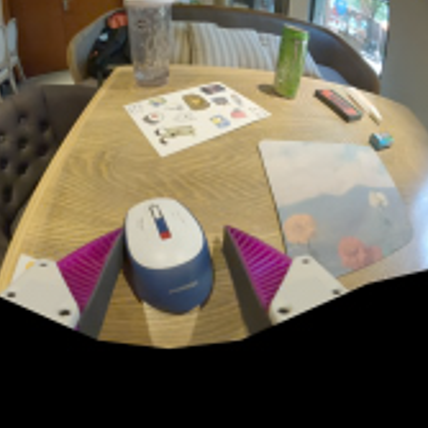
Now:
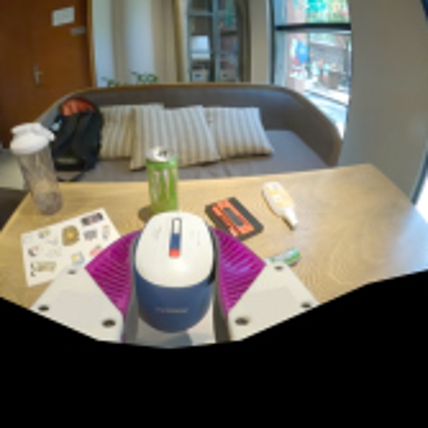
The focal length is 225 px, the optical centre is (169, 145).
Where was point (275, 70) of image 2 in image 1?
[314, 16]
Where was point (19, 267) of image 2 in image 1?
[135, 138]
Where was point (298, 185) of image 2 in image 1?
[368, 98]
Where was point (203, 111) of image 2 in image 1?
[257, 35]
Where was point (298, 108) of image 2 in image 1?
[341, 51]
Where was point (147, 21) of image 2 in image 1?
out of view
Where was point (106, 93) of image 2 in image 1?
hidden
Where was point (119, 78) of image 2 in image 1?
hidden
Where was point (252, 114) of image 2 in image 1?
hidden
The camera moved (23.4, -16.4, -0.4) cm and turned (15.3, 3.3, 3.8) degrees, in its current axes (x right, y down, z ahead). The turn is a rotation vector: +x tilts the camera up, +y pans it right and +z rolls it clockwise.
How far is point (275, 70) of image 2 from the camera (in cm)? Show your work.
Match in image 1: (314, 16)
Lens distortion: too large to triangulate
Depth by eye ~ 215.9 cm
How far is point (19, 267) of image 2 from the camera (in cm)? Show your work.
Match in image 1: (135, 138)
Lens distortion: too large to triangulate
Depth by eye ~ 31.5 cm
